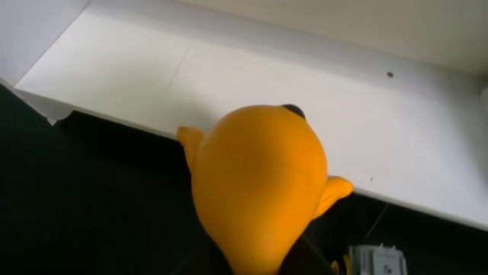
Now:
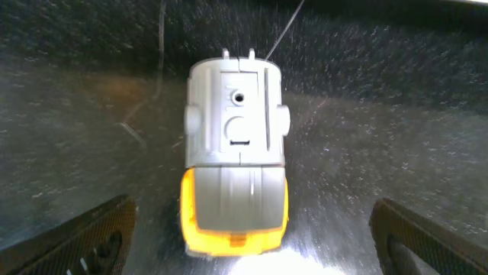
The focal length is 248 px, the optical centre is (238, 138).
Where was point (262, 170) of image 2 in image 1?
out of view
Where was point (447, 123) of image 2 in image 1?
out of view
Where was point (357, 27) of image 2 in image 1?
hidden
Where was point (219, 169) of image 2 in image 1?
out of view
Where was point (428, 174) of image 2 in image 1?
out of view
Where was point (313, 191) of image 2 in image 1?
out of view
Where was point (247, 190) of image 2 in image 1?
out of view
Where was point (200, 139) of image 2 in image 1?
out of view
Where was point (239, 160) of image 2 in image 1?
out of view
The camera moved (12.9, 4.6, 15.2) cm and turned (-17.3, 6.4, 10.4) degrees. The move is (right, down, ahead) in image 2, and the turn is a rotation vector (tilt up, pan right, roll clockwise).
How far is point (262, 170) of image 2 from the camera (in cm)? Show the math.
In image 1: out of view, so can't triangulate
Estimated depth ≈ 10.3 cm
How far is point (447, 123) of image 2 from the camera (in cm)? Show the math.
In image 1: out of view, so can't triangulate
Estimated depth ≈ 19.3 cm
